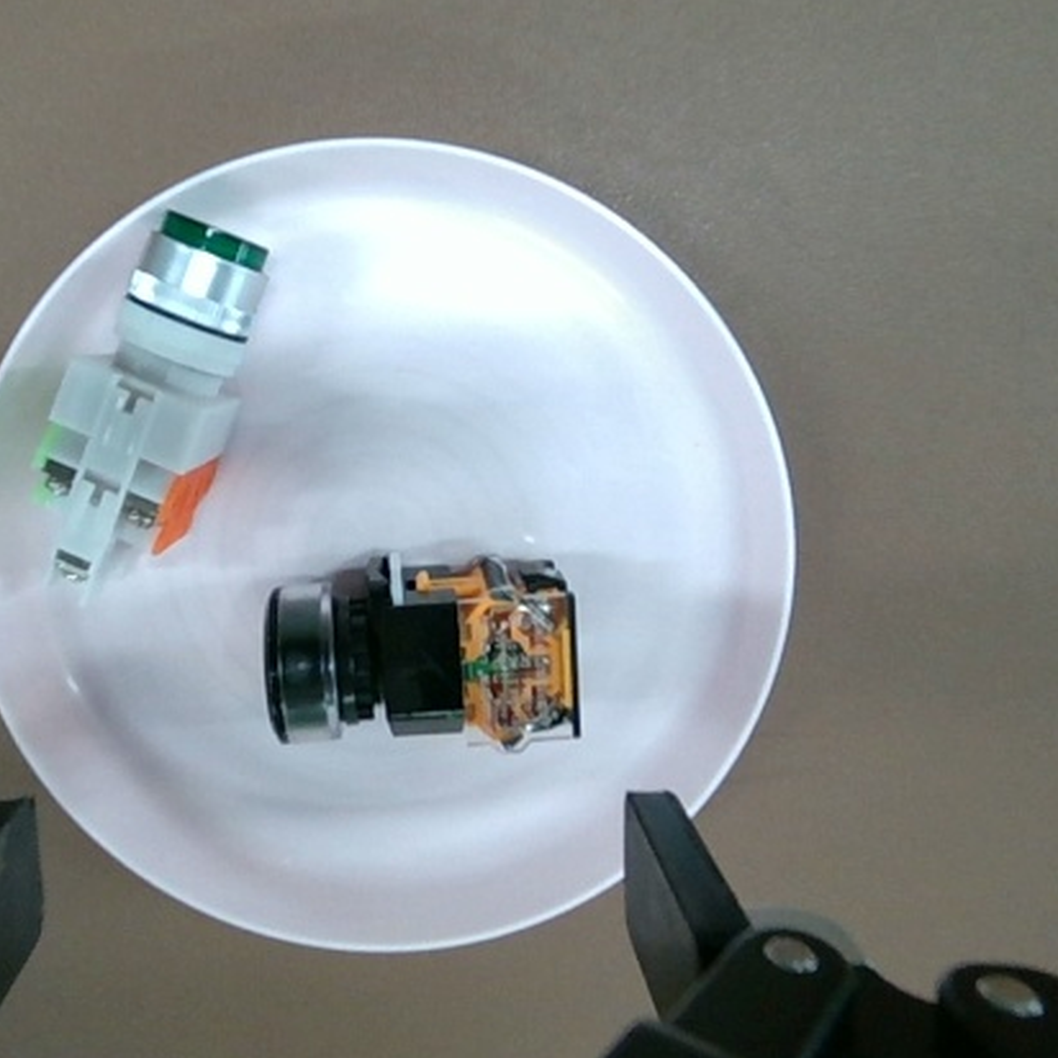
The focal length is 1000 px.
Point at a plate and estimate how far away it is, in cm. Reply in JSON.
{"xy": [594, 381], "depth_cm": 22.3}
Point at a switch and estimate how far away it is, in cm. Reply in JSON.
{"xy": [417, 656], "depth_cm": 21.1}
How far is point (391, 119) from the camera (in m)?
0.223
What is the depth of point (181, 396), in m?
0.202
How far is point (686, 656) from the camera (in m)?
0.230
